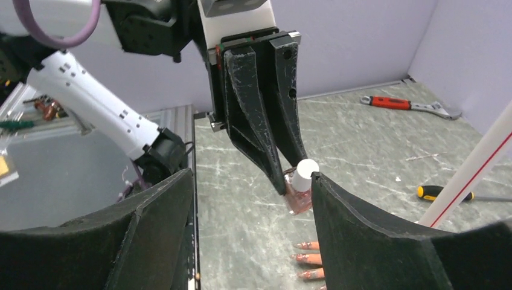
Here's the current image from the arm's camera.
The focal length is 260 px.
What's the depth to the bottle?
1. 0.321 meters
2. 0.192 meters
2
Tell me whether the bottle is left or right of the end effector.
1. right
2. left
1
